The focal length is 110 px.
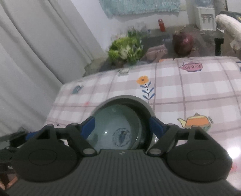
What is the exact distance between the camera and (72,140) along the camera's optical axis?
0.219 ft

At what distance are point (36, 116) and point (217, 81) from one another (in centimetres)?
150.3

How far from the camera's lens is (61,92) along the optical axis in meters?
0.513

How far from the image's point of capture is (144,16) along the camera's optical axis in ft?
4.900

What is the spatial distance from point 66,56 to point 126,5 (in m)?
1.218

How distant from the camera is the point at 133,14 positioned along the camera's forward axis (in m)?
1.521

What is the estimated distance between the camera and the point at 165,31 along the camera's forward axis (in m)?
1.454

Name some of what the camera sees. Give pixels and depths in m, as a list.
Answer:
- green bowl (115, 126): 0.239 m

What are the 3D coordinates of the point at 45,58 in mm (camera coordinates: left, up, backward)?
(914, 395, -1071)

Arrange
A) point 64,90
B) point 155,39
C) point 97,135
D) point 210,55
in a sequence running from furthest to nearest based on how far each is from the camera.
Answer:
1. point 155,39
2. point 64,90
3. point 210,55
4. point 97,135

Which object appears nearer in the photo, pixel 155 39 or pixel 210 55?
pixel 210 55

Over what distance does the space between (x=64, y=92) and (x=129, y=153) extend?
52.9 cm

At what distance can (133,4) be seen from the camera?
1351mm

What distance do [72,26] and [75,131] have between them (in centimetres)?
171.1

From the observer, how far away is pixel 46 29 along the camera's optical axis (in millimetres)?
1018

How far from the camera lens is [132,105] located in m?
0.231

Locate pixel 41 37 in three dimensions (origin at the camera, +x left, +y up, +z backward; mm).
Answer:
(977, 651, -972)

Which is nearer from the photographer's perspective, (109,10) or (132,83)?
(132,83)
